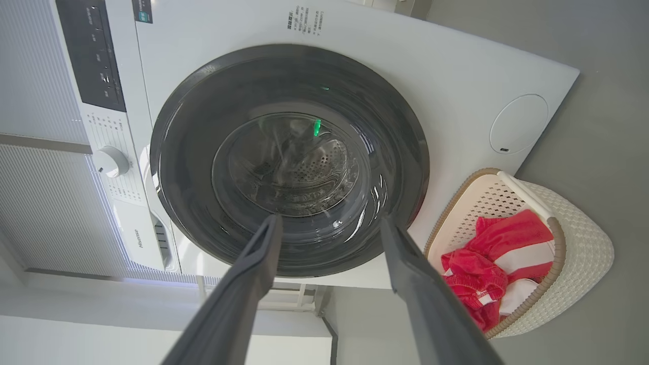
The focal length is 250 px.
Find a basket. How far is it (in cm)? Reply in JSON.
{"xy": [492, 195], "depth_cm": 45.8}
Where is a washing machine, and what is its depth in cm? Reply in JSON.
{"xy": [316, 112], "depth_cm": 35.8}
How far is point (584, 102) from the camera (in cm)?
38.3
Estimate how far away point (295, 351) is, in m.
1.500
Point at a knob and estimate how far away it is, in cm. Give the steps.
Location: (111, 162)
Edge pixels: (103, 147), (117, 176)
Size in the image = √((117 - 103)² + (176 - 147)²) = 32 px
Actual size ≈ 5.2 cm
Depth = focal length × actual size / size in the image = 250 × 5.2 / 32 = 40.6 cm
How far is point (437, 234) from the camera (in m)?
0.528
